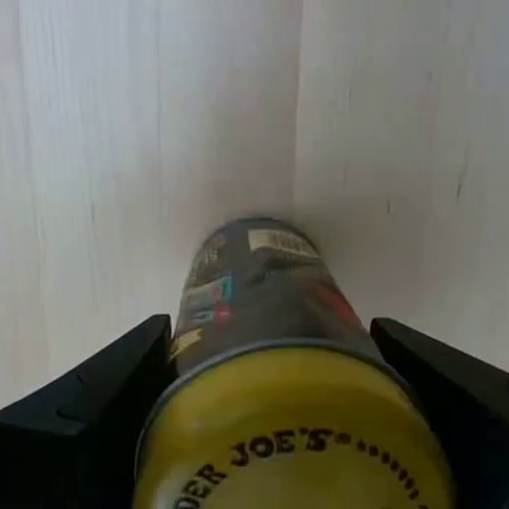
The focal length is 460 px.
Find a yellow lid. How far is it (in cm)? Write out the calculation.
Position in the image: (291, 431)
Edge pixels: (150, 428), (427, 428)
Size in pixels = 427 - 150 = 277 px
Actual size ≈ 4.0 cm
Distance from the camera = focal length × actual size / size in pixels = 460 × 4.0 / 277 = 6.6 cm
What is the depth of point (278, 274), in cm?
10.4
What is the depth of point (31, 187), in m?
0.16
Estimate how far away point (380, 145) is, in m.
0.16
